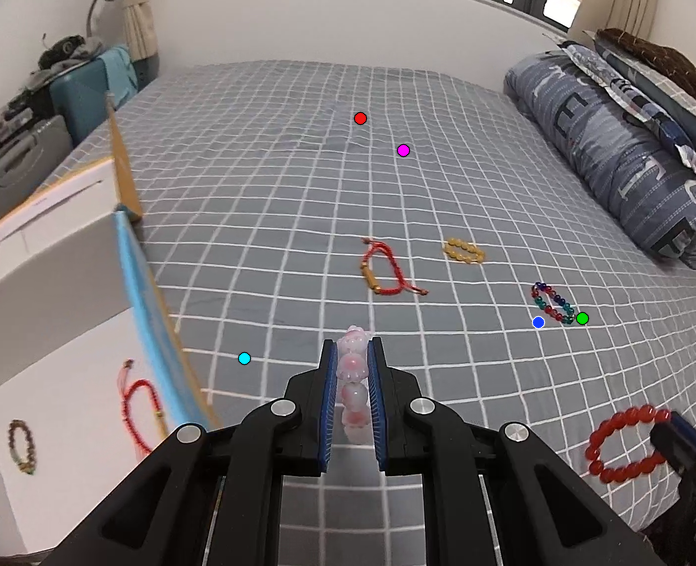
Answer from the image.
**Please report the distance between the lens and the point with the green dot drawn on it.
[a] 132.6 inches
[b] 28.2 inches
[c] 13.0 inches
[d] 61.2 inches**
c

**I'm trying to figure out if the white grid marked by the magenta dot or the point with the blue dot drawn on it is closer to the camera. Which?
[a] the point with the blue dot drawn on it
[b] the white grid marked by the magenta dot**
a

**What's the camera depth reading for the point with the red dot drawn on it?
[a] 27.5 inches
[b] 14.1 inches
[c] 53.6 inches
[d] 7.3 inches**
a

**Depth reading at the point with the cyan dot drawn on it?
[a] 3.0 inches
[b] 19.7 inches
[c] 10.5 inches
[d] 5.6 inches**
c

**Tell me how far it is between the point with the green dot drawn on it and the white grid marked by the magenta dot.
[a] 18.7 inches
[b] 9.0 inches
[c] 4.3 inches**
a

